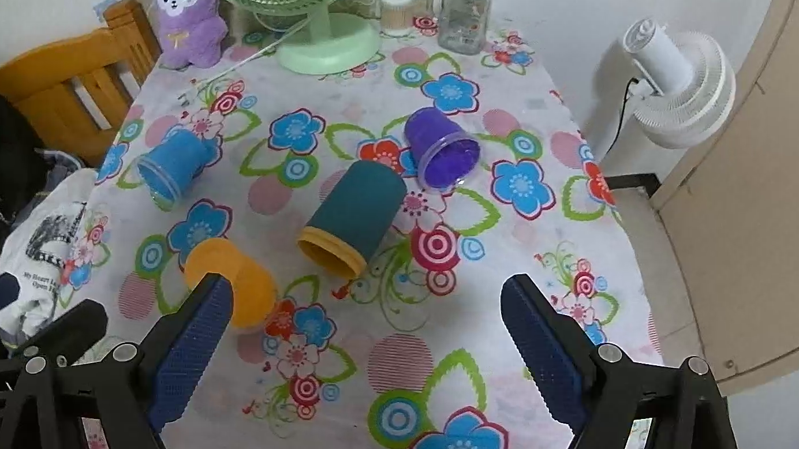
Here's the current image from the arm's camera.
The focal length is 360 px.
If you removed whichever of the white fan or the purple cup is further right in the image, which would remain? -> the purple cup
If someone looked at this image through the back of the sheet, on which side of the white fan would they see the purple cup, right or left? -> right
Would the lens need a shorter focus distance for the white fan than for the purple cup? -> no
